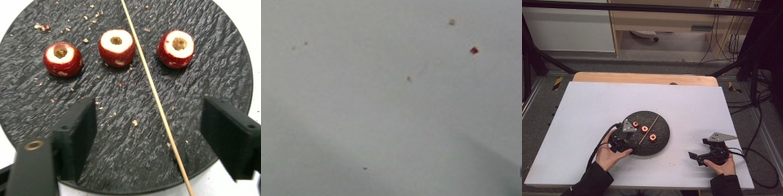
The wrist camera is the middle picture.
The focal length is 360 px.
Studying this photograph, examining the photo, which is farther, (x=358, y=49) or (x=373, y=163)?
(x=358, y=49)

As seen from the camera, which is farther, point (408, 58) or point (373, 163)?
point (408, 58)

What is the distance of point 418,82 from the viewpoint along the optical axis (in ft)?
0.437

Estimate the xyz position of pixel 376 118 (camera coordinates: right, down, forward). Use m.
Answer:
(-0.006, 0.007, 0.126)

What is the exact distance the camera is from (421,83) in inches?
5.24

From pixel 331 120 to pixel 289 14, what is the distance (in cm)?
5.6

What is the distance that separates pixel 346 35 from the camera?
14.4cm

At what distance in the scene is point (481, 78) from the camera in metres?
0.134

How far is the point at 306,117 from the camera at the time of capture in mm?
126

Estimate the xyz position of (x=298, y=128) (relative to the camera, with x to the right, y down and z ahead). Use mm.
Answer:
(-32, 11, 124)

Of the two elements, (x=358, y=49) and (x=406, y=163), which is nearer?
(x=406, y=163)

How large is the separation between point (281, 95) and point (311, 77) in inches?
0.52

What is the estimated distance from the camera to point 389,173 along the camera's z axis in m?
0.117

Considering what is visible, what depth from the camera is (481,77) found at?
134 millimetres

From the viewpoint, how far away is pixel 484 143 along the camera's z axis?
12.2 cm

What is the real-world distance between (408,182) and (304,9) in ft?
0.278

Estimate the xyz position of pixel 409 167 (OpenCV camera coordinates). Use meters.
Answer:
(0.005, 0.021, 0.118)

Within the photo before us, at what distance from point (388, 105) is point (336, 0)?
0.056 metres

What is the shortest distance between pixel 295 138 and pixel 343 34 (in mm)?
48

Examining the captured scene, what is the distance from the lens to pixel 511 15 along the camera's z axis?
14.8 cm
